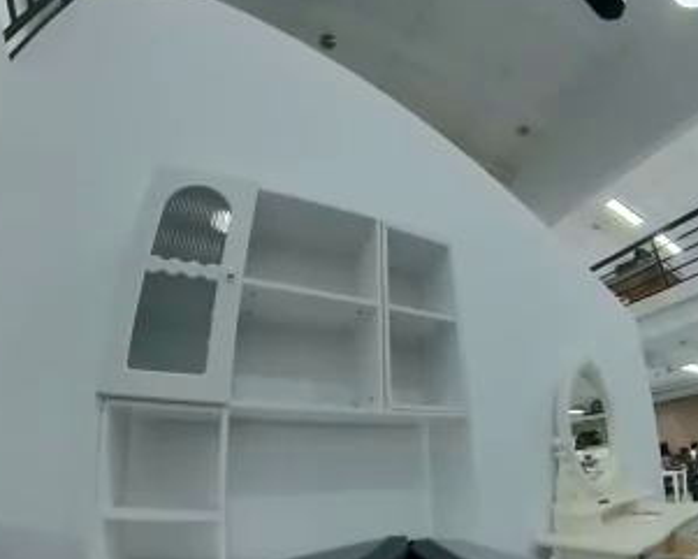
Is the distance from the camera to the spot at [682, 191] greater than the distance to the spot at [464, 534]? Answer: Yes.
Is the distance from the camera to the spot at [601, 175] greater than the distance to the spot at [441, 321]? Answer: Yes.
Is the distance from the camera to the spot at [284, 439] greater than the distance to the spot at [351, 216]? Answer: No.
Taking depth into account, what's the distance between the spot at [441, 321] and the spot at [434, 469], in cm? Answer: 52.5 centimetres.
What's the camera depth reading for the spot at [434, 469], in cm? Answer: 106.1 centimetres.
